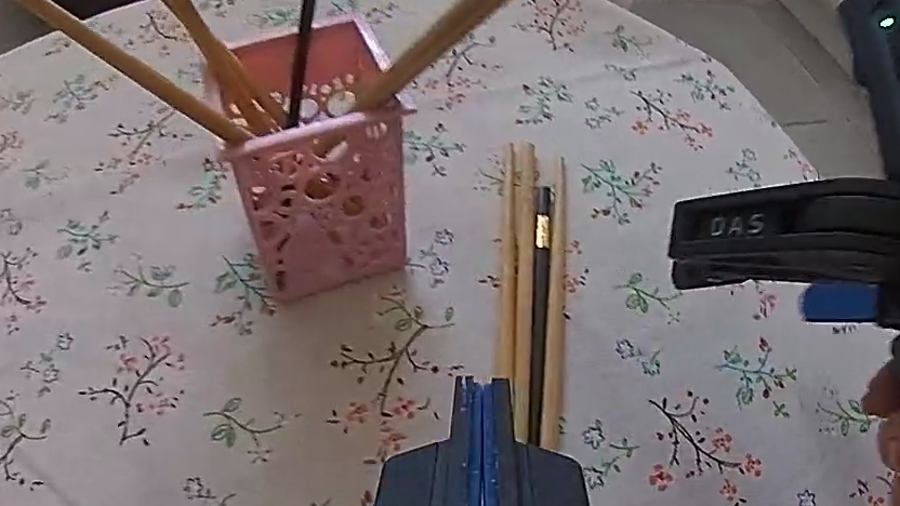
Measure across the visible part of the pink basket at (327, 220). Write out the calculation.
True span ≈ 6.7 cm
Opposite edges: (238, 187), (402, 131)
Span in the image = √((402 − 238)² + (187 − 131)²) = 173 px
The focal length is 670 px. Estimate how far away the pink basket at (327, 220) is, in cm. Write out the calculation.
Distance from the camera = focal length × true span ÷ span in the image = 670 × 6.7 ÷ 173 = 25.9 cm
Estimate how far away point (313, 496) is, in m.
0.248
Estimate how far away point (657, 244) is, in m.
0.344
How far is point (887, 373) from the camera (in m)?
0.169
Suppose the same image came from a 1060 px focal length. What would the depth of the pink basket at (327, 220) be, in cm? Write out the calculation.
Distance from the camera = focal length × true span ÷ span in the image = 1060 × 6.7 ÷ 173 = 41.1 cm
